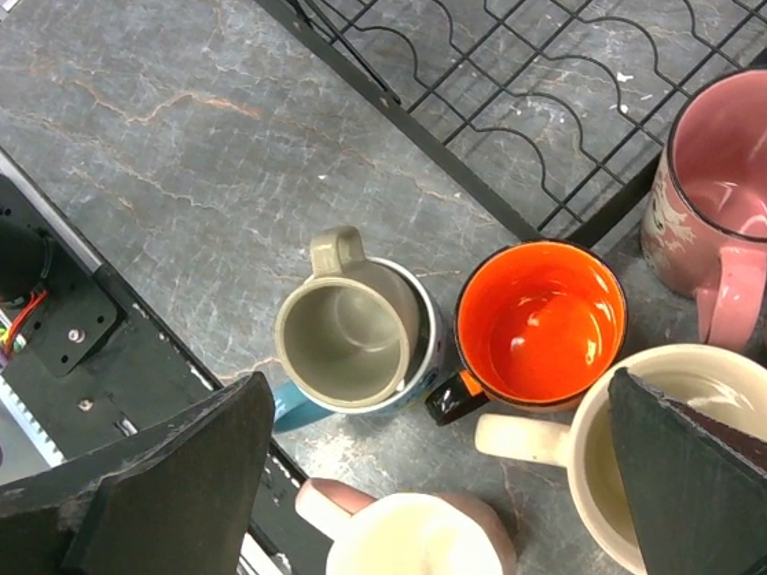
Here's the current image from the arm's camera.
To drag a selection box from the center of the beige cup at x=421, y=557 to the center of the orange round-bodied ceramic mug at x=543, y=300 in top-origin pixel coordinates, would the y displacement be negative or positive?
negative
The orange round-bodied ceramic mug at x=543, y=300 is not as close as the beige cup at x=421, y=557 to which side edge of the photo, right or left?
left
With the camera turned upside down around its lens axis, which side of the orange round-bodied ceramic mug at x=543, y=300 would the beige cup at x=421, y=557 be on, right or left?
right
